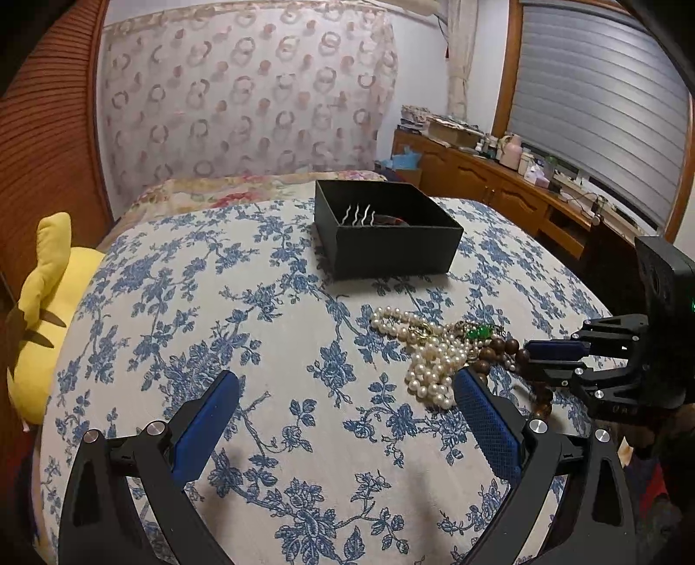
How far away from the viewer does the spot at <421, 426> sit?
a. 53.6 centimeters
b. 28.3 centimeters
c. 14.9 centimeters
c
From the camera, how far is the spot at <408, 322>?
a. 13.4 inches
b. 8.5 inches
b
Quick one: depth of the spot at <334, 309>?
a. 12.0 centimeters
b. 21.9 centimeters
b
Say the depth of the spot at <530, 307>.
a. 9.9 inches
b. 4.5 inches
a
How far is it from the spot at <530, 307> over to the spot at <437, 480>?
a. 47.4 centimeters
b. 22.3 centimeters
b
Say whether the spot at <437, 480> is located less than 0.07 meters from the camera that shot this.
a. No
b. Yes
a
